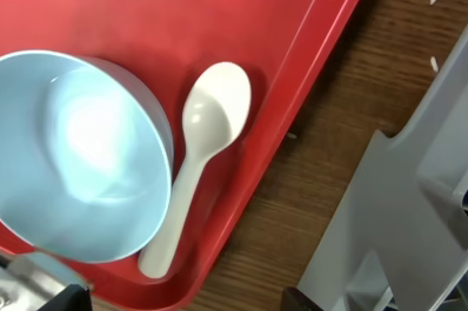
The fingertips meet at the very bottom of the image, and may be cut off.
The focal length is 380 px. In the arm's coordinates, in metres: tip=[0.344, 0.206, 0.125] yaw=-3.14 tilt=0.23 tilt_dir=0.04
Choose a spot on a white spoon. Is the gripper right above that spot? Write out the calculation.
White spoon: at (216, 105)
Spot straight below the gripper: (234, 136)
Gap right in the picture ≈ -0.010 m
Gap up in the picture ≈ 0.017 m
Picture right, in the arm's axes = (cos(yaw), sin(yaw)) = (cos(-3.14), sin(-3.14)) = (-1.000, -0.002)
Picture up, in the arm's axes = (-sin(yaw), cos(yaw)) = (0.002, -1.000)
Move = gap right × picture right + gap up × picture up = -0.010 × (-1.000, -0.002) + 0.017 × (0.002, -1.000) = (0.010, -0.017) m
Goal = tip + move = (0.344, 0.206) + (0.010, -0.017) = (0.354, 0.189) m
Length of the move = √(0.010² + (-0.017)²) = 0.01972 m
Lined up (within 0.02 m)? 0.01972 < 0.02, so yes
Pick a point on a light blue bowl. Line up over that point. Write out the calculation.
Light blue bowl: at (68, 146)
Spot straight below the gripper: (234, 136)
Gap right in the picture ≈ -0.103 m
Gap up in the picture ≈ -0.019 m
Picture right, in the arm's axes = (cos(yaw), sin(yaw)) = (cos(-3.14), sin(-3.14)) = (-1.000, -0.002)
Picture up, in the arm's axes = (-sin(yaw), cos(yaw)) = (0.002, -1.000)
Move = gap right × picture right + gap up × picture up = -0.103 × (-1.000, -0.002) + (-0.019) × (0.002, -1.000) = (0.103, 0.019) m
Goal = tip + move = (0.344, 0.206) + (0.103, 0.019) = (0.447, 0.225) m
Length of the move = √(0.103² + 0.019²) = 0.105 m
Lined up before moving (within 0.02 m)? 0.105 ≥ 0.02, so no
